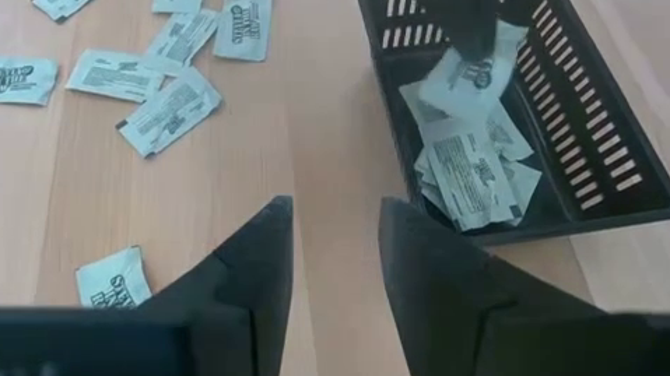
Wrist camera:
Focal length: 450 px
Measured left/right from the fingertips, the black bin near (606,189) sits 6 inches to the right.
In the gripper's forward direction, the gap from the tips to the black bin measures 4 inches.
